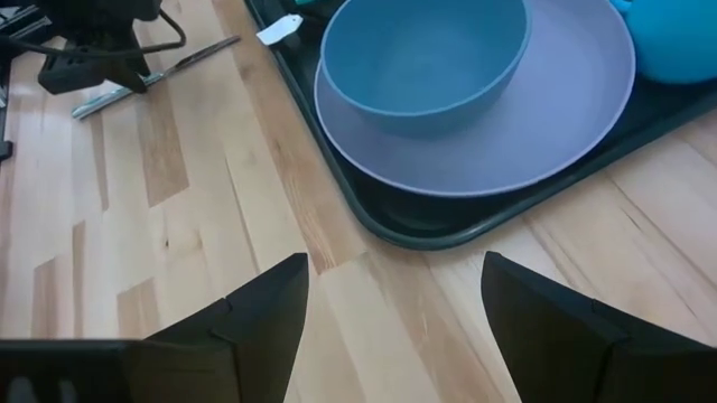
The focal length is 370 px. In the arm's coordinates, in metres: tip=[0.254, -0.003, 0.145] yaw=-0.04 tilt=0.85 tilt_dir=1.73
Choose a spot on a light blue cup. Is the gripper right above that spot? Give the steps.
Light blue cup: pixel (421, 56)
Going straight down, the gripper lands at: (427, 333)
Error right in the picture ~ 0.016 m
Error up in the picture ~ 0.232 m
Picture right, in the arm's axes = (cos(yaw), sin(yaw)) = (cos(-0.04), sin(-0.04)) = (0.999, -0.040)
Picture up, in the arm's axes = (-sin(yaw), cos(yaw)) = (0.040, 0.999)
Move = error right * picture right + error up * picture up = 0.016 * (0.999, -0.040) + 0.232 * (0.040, 0.999) = (0.025, 0.231) m
Target = tip + move = (0.254, -0.003) + (0.025, 0.231) = (0.279, 0.228) m
Distance to move = sqrt(0.025**2 + 0.231**2) = 0.232 m
Lined up (within 0.02 m)? 0.232 >= 0.02, so no
